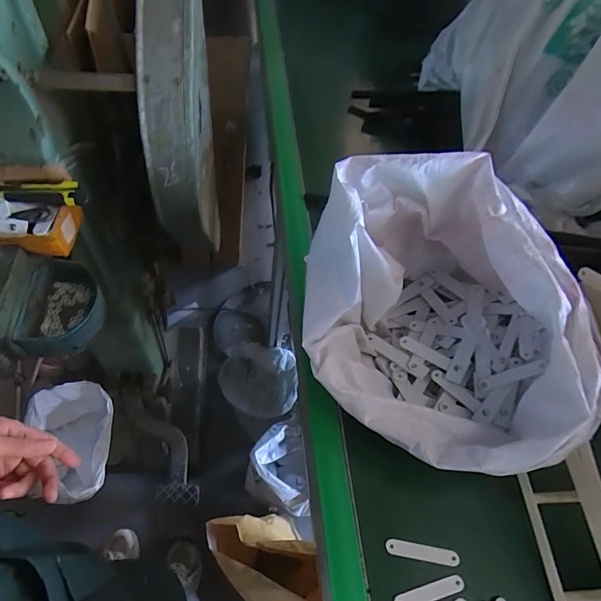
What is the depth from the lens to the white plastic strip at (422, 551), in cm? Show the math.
Edge pixels: (384, 545), (460, 560)
True size across the line of sight ≈ 9.6 cm
Size in pixels = sqrt((460 - 384)^2 + (560 - 545)^2) = 77 px
Focal length ≈ 390 px
Depth = focal length * true size / size in pixels = 390 * 9.6 / 77 = 48.6 cm
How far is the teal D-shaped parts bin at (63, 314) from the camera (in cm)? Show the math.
Edge pixels: (57, 260), (57, 356)
True size across the line of sight ≈ 15.3 cm
Size in pixels = 356 - 260 = 96 px
Depth = focal length * true size / size in pixels = 390 * 15.3 / 96 = 62.2 cm
